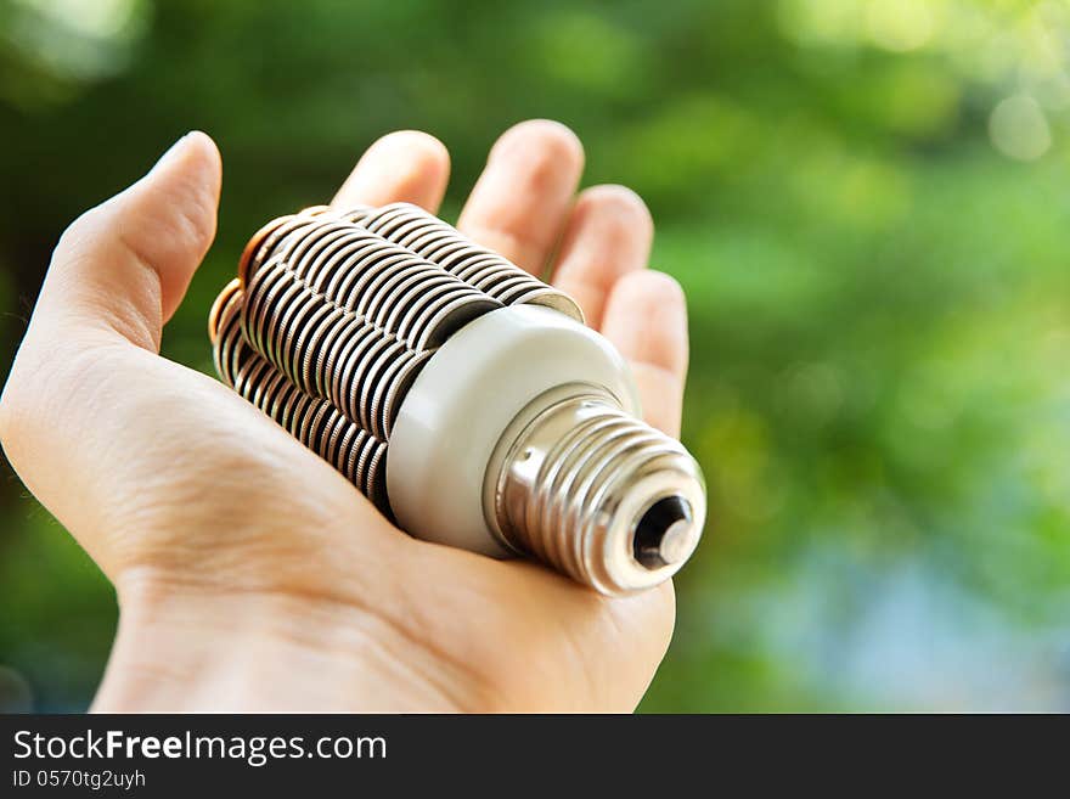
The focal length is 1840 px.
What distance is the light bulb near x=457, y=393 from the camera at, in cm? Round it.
27 cm.
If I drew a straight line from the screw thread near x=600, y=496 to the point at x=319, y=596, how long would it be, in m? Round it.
0.04 m.
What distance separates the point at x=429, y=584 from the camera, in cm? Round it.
26 cm.
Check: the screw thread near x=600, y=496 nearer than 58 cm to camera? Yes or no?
Yes.
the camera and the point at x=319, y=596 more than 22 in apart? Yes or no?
No.
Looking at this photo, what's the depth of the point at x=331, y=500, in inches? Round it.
10 in.
